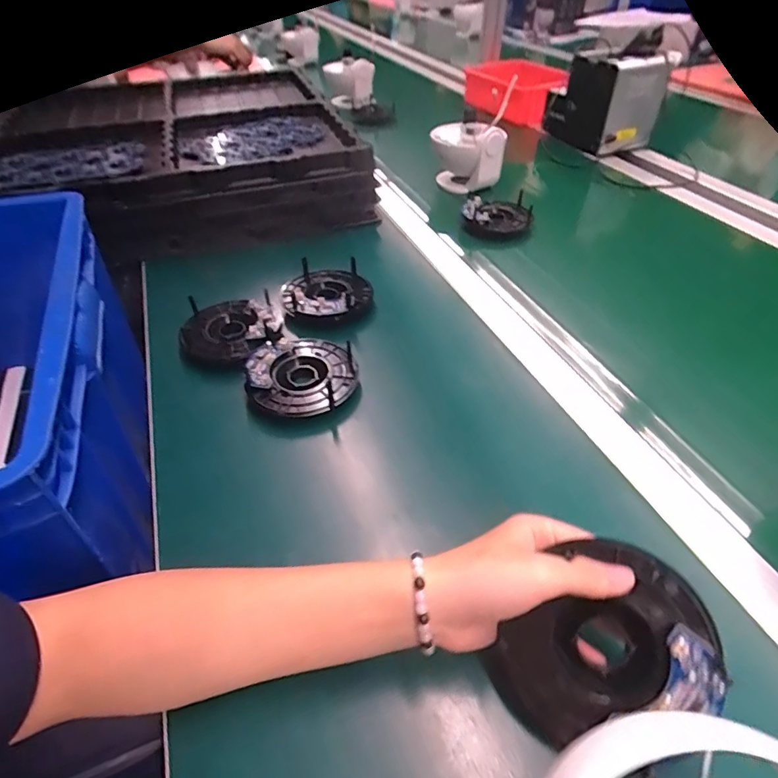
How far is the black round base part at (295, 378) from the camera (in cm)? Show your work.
Endpoints: (245, 382), (359, 381)
True size ≈ 10.6 cm
Apparent size = √((359 − 245)² + (382 − 381)²) = 114 px
Focal length ≈ 480 px
Depth = focal length × true size / apparent size = 480 × 10.6 / 114 = 44.6 cm
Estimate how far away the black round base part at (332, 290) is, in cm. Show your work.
Endpoints: (280, 290), (373, 290)
True size ≈ 10.4 cm
Apparent size = 373 − 280 = 93 px
Depth = focal length × true size / apparent size = 480 × 10.4 / 93 = 53.7 cm
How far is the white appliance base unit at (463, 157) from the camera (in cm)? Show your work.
Endpoints: (429, 137), (507, 137)
True size ≈ 12.9 cm
Apparent size = 507 − 429 = 78 px
Depth = focal length × true size / apparent size = 480 × 12.9 / 78 = 79.4 cm
